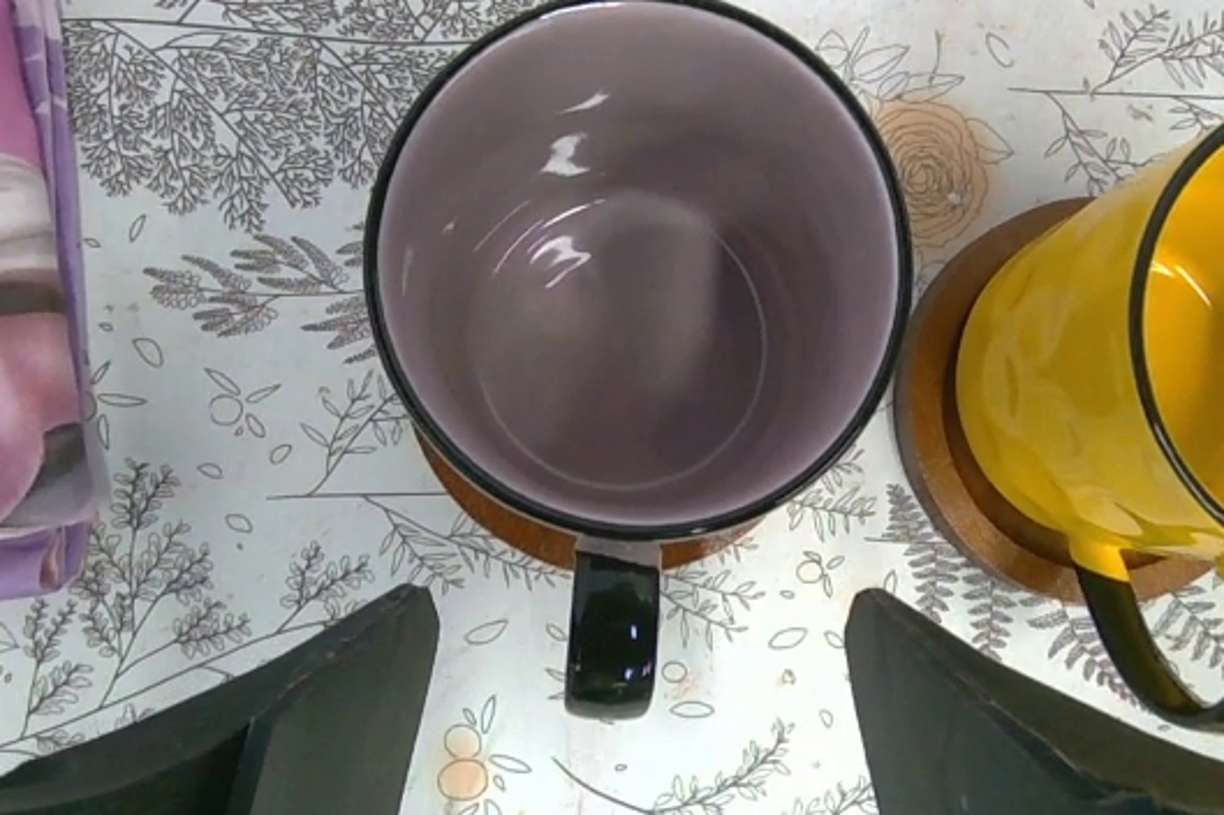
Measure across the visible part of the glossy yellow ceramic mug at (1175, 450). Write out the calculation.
Actual span ~ 10.5 cm
Endpoints: (1175, 153), (1175, 721)
Apparent span = 721 - 153 = 568 px
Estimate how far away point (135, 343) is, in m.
0.226
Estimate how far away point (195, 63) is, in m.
0.228
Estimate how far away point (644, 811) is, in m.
0.237
